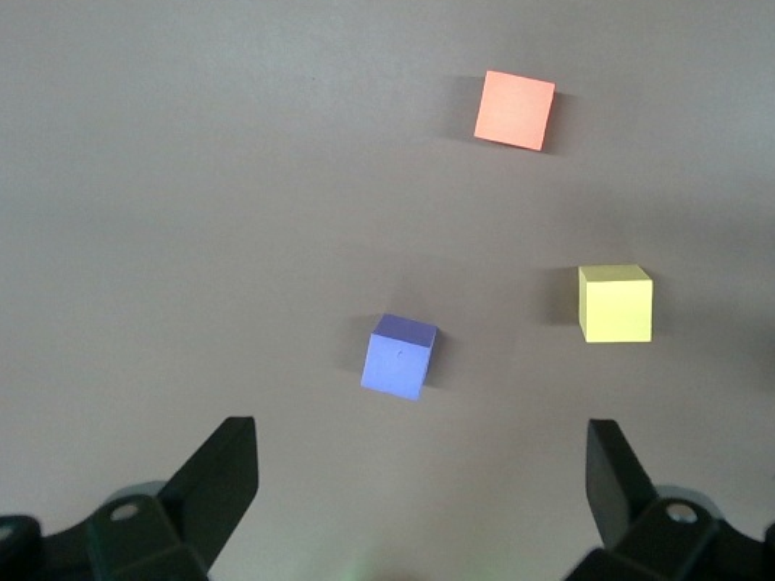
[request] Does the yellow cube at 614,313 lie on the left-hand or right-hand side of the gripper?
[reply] right
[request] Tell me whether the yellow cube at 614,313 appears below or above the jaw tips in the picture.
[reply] In the picture, the yellow cube at 614,313 is above the jaw tips.
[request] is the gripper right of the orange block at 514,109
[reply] Nope.
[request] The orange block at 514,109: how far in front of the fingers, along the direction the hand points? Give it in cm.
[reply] Something like 35.5 cm.
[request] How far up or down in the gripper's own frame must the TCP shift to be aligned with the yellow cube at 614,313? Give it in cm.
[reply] In the tool frame, the vertical correction needed to align with the yellow cube at 614,313 is 3.9 cm down.
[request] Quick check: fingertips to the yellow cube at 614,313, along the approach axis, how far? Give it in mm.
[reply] Approx. 362 mm.
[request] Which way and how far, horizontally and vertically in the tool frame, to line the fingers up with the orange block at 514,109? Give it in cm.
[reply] The gripper should go 6.2 cm right and 14.9 cm up.
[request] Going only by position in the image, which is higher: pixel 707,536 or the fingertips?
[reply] In the image, the fingertips appear higher than pixel 707,536.
